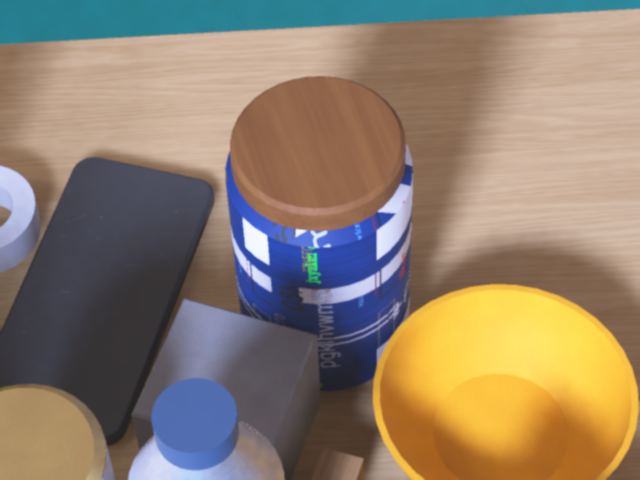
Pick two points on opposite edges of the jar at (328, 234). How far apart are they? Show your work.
Real size ~ 7.6 cm
Edges: (232, 234), (410, 234)
Size in the image = 410 - 232 = 178 px
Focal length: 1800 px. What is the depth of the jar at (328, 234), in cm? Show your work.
Depth = focal length * real size / size in the image = 1800 * 7.6 / 178 = 76.9 cm
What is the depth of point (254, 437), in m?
0.667
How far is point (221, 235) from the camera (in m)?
0.886
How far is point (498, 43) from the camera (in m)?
0.952
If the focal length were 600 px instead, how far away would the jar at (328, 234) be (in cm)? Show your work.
Depth = focal length * real size / size in the image = 600 * 7.6 / 178 = 25.6 cm
